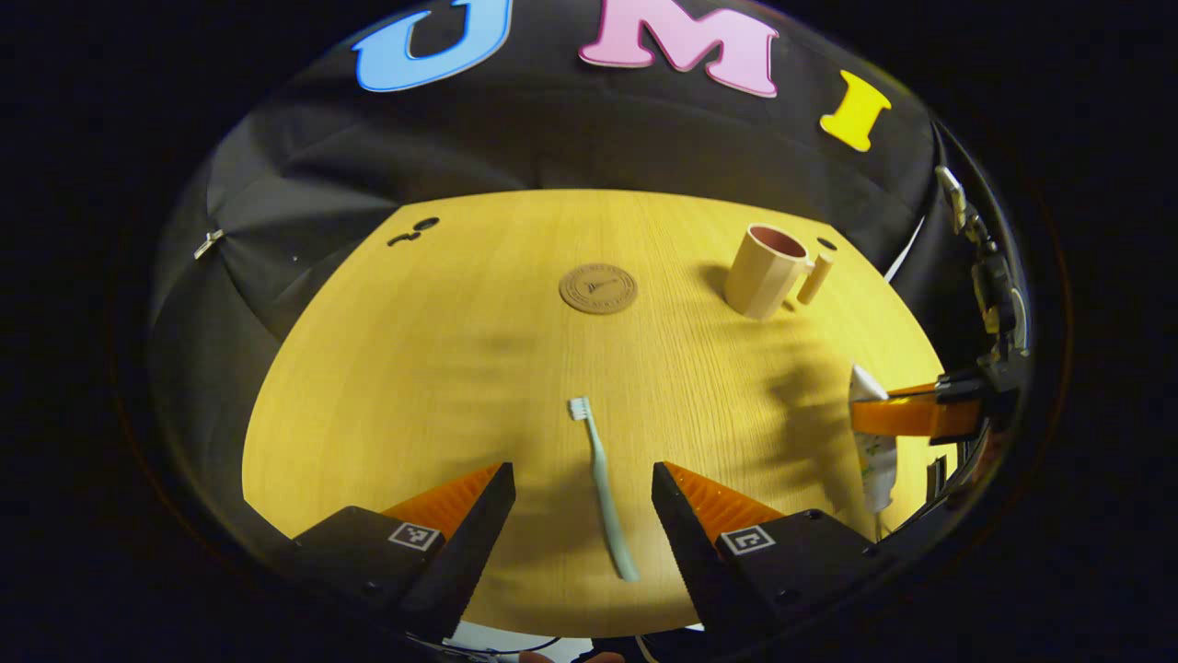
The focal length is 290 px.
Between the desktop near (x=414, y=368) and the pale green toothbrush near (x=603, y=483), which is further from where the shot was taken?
desktop
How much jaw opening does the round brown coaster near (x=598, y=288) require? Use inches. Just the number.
4.0
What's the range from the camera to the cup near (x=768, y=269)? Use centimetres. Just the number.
27.8
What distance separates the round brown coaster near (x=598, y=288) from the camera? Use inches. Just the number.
14.5
